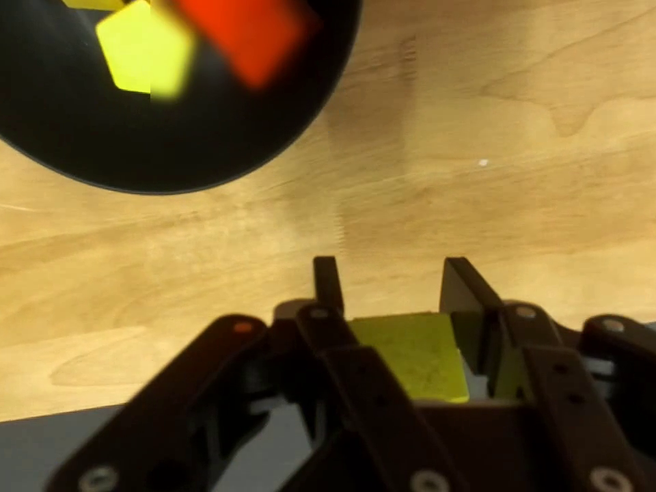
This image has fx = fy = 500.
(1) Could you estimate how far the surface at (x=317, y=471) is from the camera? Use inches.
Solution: 3 inches
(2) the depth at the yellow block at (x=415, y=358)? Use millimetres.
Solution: 155 millimetres
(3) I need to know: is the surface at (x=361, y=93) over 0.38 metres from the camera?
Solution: no
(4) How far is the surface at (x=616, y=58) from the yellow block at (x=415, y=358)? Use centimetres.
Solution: 22 centimetres
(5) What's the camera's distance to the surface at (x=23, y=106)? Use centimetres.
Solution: 22 centimetres
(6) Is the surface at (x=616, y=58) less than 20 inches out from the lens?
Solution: yes
